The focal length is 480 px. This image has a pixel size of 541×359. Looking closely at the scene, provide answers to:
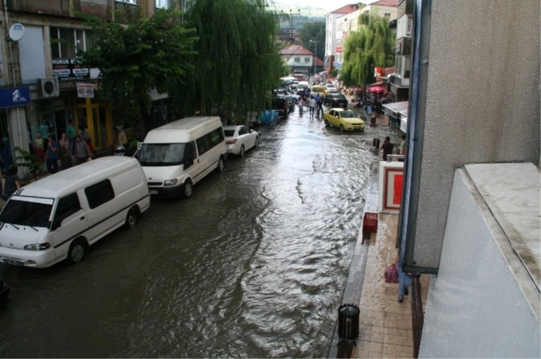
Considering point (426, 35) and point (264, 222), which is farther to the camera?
point (264, 222)

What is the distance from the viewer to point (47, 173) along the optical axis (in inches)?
694

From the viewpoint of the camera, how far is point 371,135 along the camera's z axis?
29.4 metres

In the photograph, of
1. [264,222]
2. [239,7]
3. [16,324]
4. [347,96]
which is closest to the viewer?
[16,324]

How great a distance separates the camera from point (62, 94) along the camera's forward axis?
19906 millimetres

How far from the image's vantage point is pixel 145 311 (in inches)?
341

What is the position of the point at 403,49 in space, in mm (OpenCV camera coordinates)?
(9838, -9638, 35500)

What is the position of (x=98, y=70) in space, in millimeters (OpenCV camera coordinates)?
(-7483, -4744, 20859)

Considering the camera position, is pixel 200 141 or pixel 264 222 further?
pixel 200 141

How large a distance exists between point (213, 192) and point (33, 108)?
25.7 feet

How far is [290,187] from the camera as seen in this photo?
1689 centimetres

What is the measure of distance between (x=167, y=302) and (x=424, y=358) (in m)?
5.82

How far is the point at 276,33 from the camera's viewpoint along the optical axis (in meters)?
25.2

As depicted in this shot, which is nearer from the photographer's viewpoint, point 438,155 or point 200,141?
point 438,155

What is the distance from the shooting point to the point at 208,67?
2188 centimetres

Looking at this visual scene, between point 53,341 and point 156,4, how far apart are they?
2134 centimetres

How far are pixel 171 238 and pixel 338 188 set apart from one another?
22.1 ft

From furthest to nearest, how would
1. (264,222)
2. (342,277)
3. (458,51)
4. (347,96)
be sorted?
(347,96)
(264,222)
(342,277)
(458,51)

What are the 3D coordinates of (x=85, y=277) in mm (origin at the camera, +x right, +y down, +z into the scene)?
(-3844, 2037, 9984)

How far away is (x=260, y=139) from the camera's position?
90.6 ft

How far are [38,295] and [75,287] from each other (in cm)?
65

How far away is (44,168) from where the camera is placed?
1775 cm

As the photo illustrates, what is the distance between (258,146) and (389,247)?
576 inches
